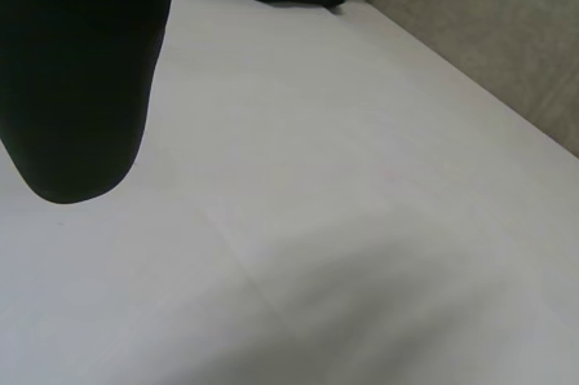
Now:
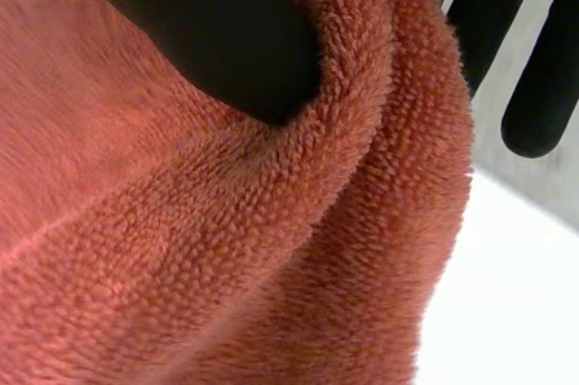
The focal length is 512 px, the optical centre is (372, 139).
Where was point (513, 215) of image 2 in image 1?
out of view
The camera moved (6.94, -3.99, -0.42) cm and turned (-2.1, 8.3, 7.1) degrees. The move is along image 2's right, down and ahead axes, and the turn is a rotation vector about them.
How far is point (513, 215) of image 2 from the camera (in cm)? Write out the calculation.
Match in image 1: out of view, so can't triangulate
Estimated depth ≈ 59.9 cm
